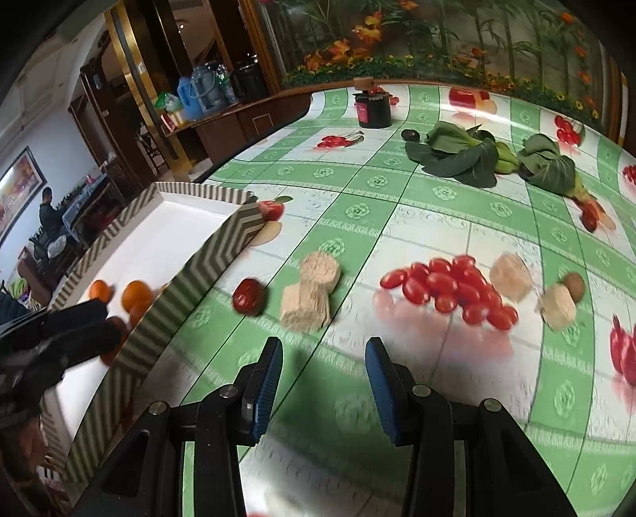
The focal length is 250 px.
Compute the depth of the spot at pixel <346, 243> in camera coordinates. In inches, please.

7.4 inches

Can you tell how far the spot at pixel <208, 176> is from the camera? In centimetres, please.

34.6 centimetres

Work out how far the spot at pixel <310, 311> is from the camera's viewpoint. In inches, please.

5.2 inches

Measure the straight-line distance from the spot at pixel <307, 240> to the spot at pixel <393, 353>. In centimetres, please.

11.5 centimetres

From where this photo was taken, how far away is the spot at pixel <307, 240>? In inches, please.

7.9 inches

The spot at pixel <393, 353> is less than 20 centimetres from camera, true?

Yes

